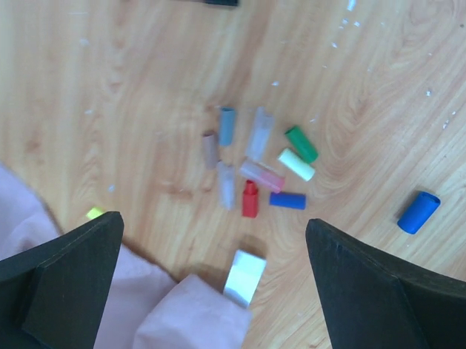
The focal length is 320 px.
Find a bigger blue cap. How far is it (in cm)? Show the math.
Pixel: (424, 203)
Edge pixels: (405, 230), (432, 194)
Span in pixels = √((432 - 405)² + (230 - 194)²) = 45 px
Physical span ≈ 3.3 cm
Depth = focal length × physical span / span in pixels = 320 × 3.3 / 45 = 23.5 cm
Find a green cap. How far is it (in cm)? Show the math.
Pixel: (303, 146)
Edge pixels: (291, 128), (313, 161)
Span in pixels = √((313 - 291)² + (161 - 128)²) = 40 px
Physical span ≈ 3.1 cm
Depth = focal length × physical span / span in pixels = 320 × 3.1 / 40 = 24.8 cm
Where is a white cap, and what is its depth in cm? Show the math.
Pixel: (290, 159)
Edge pixels: (281, 152), (312, 177)
Span in pixels = √((312 - 281)² + (177 - 152)²) = 40 px
Physical span ≈ 3.1 cm
Depth = focal length × physical span / span in pixels = 320 × 3.1 / 40 = 24.8 cm
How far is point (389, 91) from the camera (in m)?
0.219
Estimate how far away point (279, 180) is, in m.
0.269
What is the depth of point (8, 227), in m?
0.404
